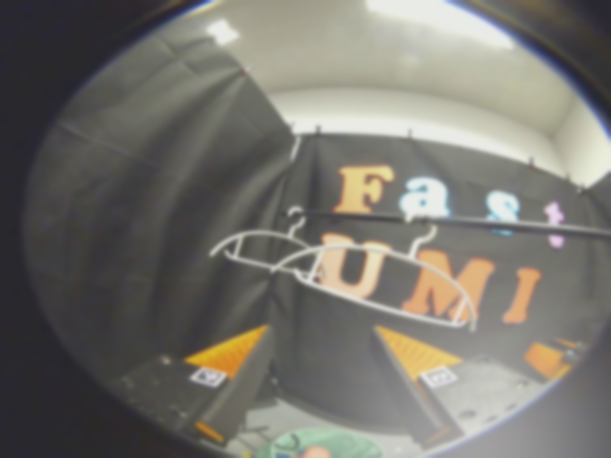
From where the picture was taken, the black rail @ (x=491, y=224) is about 222 millimetres away.
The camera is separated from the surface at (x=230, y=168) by 775 millimetres.
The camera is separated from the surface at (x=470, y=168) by 738 millimetres.
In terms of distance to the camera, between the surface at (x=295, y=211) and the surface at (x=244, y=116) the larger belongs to the surface at (x=244, y=116).
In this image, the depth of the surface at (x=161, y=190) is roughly 504 millimetres.
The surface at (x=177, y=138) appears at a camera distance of 506 millimetres.
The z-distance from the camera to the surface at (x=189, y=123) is 527 millimetres.
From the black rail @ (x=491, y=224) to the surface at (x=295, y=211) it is 484 millimetres.
